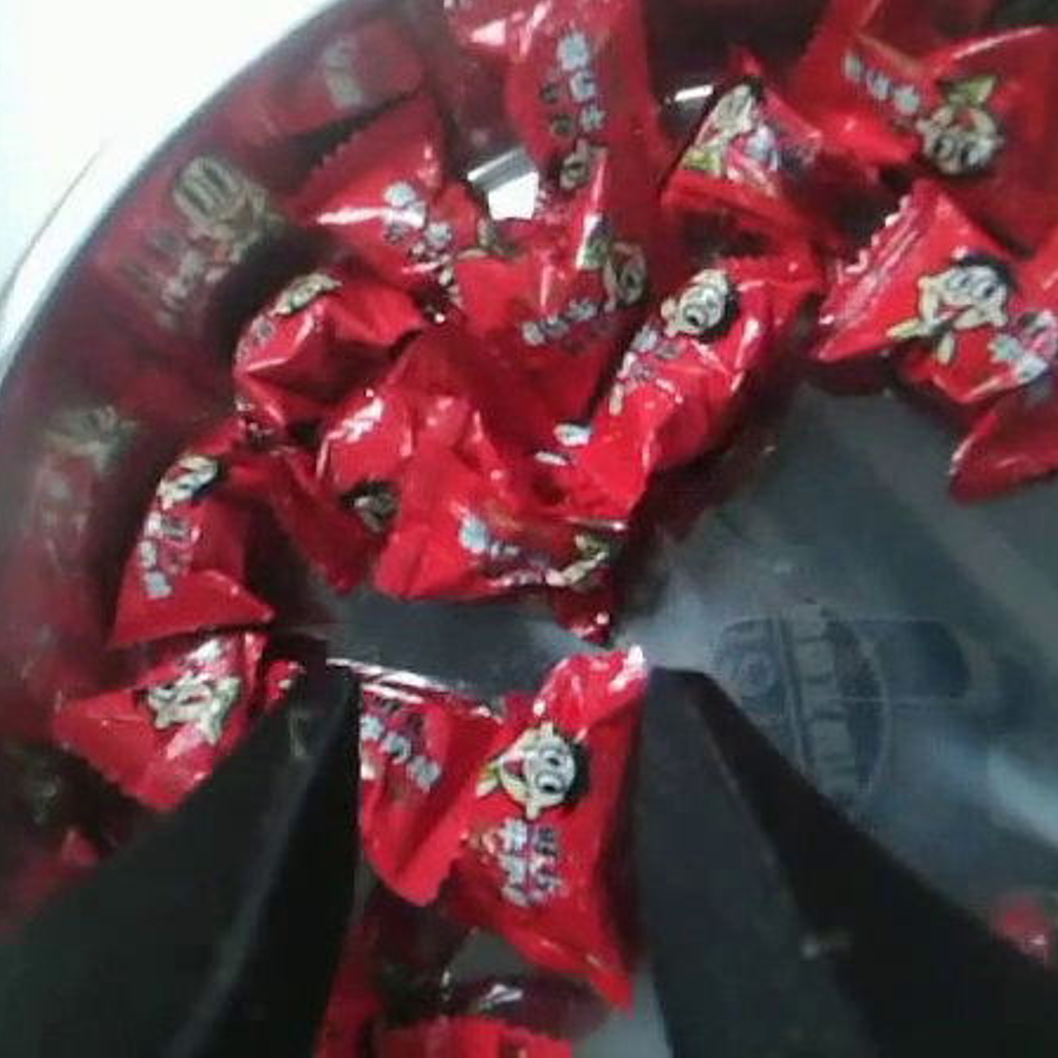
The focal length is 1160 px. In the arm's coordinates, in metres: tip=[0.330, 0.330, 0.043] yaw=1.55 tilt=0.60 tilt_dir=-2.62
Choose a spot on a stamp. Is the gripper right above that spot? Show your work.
Stamp: pixel (823, 707)
Spot straight below the gripper: (593, 723)
Gap right in the picture ≈ 0.028 m
Gap up in the picture ≈ 0.003 m
Picture right, in the arm's axes = (cos(yaw), sin(yaw)) = (cos(1.55), sin(1.55)) = (0.021, 1.000)
Picture up, in the arm's axes = (-sin(yaw), cos(yaw)) = (-1.000, 0.021)
Move = gap right * picture right + gap up * picture up = 0.028 * (0.021, 1.000) + 0.003 * (-1.000, 0.021) = (-0.002, 0.028) m
New position = tip + move = (0.330, 0.330) + (-0.002, 0.028) = (0.328, 0.358) m
Length of the move = sqrt((-0.002)^2 + 0.028^2) = 0.028 m
Lined up (within 0.02 m)? 0.028 >= 0.02, so no
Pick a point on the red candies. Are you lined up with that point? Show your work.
Red candies: pixel (520, 801)
Spot straight below the gripper: (593, 723)
Gap right in the picture ≈ -0.009 m
Gap up in the picture ≈ -0.010 m
Picture right, in the arm's axes = (cos(yaw), sin(yaw)) = (cos(1.55), sin(1.55)) = (0.021, 1.000)
Picture up, in the arm's axes = (-sin(yaw), cos(yaw)) = (-1.000, 0.021)
Move = gap right * picture right + gap up * picture up = -0.009 * (0.021, 1.000) + (-0.010) * (-1.000, 0.021) = (0.010, -0.009) m
New position = tip + move = (0.330, 0.330) + (0.010, -0.009) = (0.340, 0.321) m
Length of the move = sqrt(0.010^2 + (-0.009)^2) = 0.013 m
Lined up (within 0.02 m)? 0.013 < 0.02, so yes
